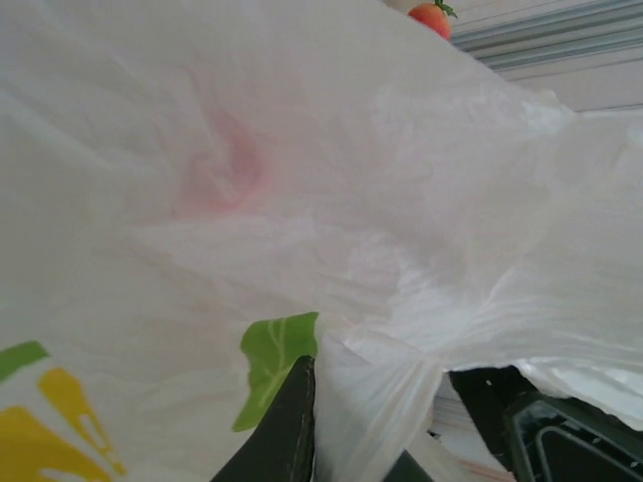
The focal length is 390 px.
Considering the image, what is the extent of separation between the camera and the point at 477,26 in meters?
0.684

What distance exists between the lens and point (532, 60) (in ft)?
2.224

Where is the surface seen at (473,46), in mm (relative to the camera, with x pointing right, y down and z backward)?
(290, -356, -721)

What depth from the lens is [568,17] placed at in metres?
0.638

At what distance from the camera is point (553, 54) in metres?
0.662

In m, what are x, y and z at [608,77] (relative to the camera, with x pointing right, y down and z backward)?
(0.471, -0.260, -0.627)

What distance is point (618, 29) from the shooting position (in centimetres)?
61.5

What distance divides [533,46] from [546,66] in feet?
0.136

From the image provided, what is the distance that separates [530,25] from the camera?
2.184ft

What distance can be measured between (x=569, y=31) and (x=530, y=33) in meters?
0.057

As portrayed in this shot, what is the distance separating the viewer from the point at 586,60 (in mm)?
640

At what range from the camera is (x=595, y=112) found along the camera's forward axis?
640 millimetres
